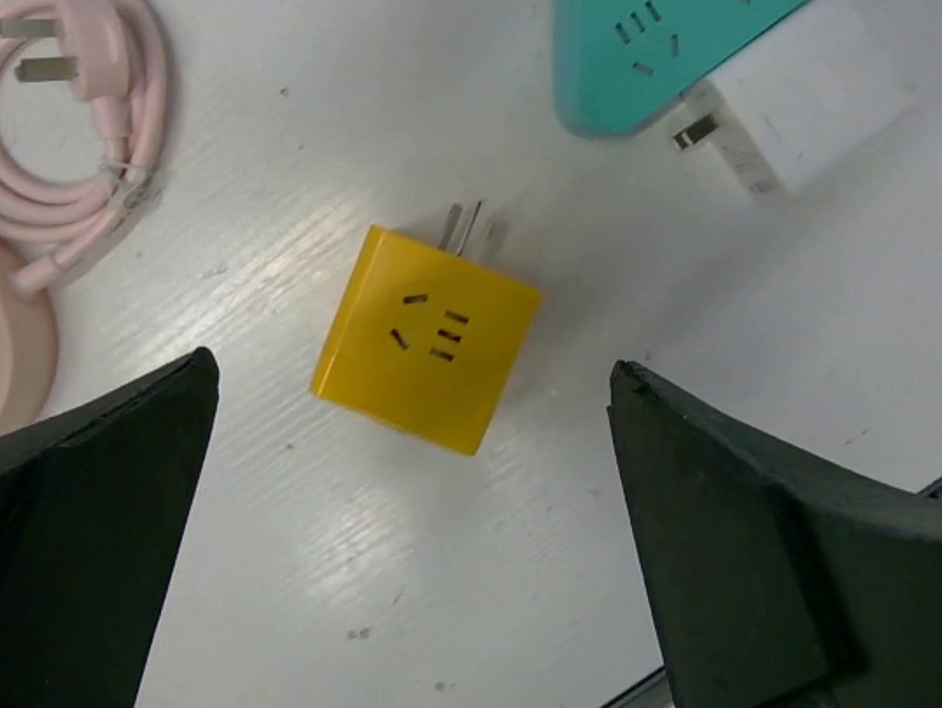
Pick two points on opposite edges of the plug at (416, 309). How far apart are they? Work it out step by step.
Actual size ≈ 5.8 cm
Endpoints: (348, 281), (518, 351)
Size in pixels = sqrt((518 - 348)^2 + (351 - 281)^2) = 184 px
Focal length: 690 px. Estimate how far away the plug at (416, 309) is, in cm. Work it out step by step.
Depth = focal length * actual size / size in pixels = 690 * 5.8 / 184 = 21.8 cm
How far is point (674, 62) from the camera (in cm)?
23.8
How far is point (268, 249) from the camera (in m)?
0.275
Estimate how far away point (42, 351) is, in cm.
26.9
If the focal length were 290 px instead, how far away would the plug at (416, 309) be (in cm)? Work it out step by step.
Depth = focal length * actual size / size in pixels = 290 * 5.8 / 184 = 9.1 cm
